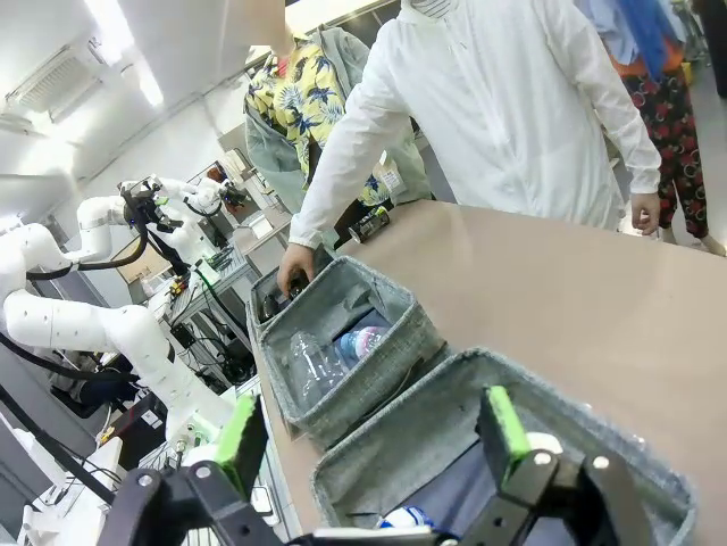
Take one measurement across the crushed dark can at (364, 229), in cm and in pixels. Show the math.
Actual span ≈ 11.5 cm
Opposite edges: (352, 238), (386, 213)
Span in pixels = √((386 - 352)² + (238 - 213)²) = 42 px
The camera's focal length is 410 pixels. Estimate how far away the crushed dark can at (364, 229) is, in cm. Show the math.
Depth = focal length × actual span / span in pixels = 410 × 11.5 / 42 = 112.3 cm
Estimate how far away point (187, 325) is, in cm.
230.6
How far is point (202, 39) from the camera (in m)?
3.35
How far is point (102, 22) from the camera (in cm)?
188.3
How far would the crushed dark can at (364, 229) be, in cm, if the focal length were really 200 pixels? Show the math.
Depth = focal length × actual span / span in pixels = 200 × 11.5 / 42 = 54.8 cm
